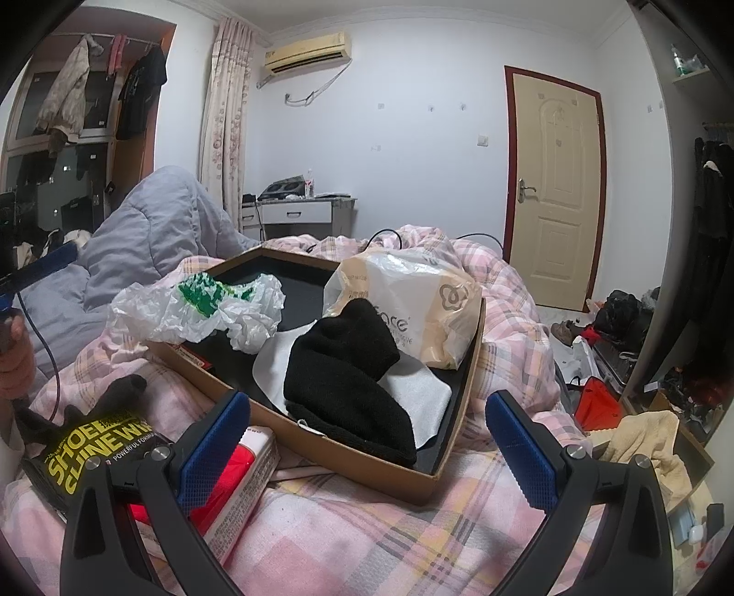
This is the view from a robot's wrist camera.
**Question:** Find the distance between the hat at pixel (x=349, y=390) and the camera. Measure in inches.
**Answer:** 6.9

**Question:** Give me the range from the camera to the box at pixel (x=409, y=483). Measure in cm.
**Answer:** 11.7

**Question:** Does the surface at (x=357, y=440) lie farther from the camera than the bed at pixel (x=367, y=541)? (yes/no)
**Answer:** Yes.

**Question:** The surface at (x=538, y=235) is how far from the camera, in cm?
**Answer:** 189.4

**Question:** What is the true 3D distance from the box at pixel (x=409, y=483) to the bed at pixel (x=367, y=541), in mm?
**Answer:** 36

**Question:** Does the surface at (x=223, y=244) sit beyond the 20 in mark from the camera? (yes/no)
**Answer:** Yes.

